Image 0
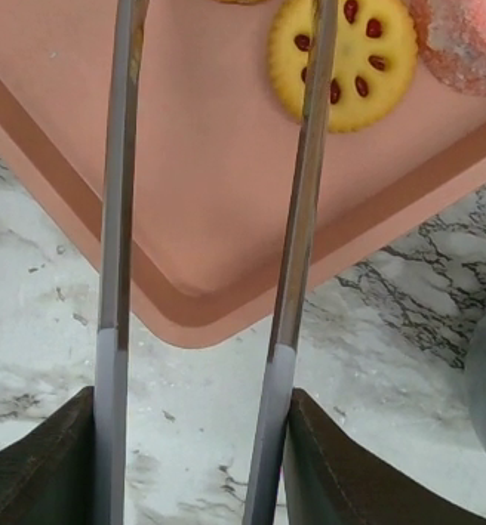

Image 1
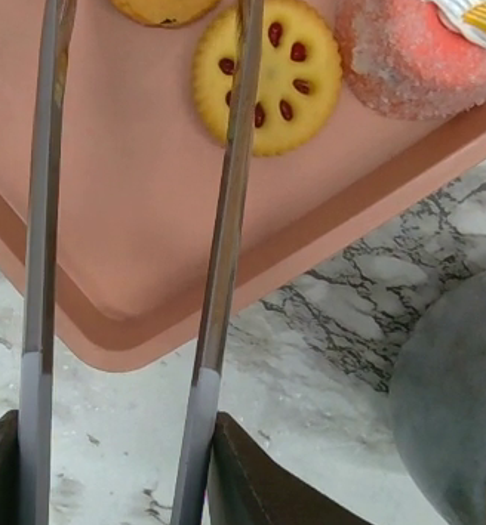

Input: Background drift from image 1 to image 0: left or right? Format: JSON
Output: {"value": "right"}
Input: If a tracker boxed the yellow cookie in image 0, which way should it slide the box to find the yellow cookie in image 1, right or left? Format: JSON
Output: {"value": "left"}
